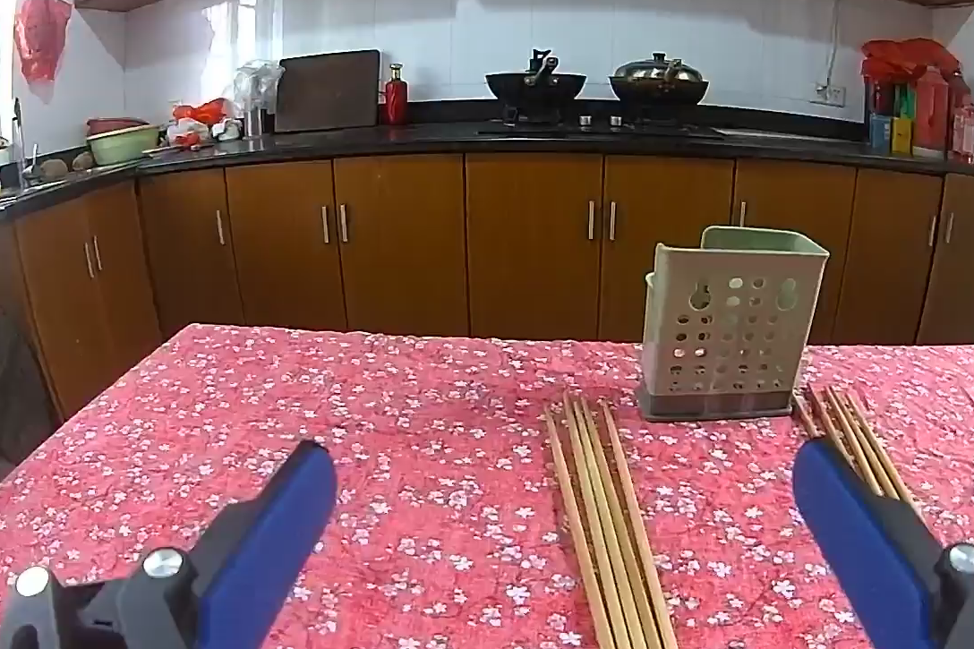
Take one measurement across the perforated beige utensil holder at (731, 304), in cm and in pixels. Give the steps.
Real span ≈ 15.5 cm
Edge pixels: (727, 418), (740, 227)
Span in pixels = sqrt((740 - 727)^2 + (418 - 227)^2) = 191 px
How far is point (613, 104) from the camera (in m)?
1.87
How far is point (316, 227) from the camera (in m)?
1.47
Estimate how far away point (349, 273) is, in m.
1.53
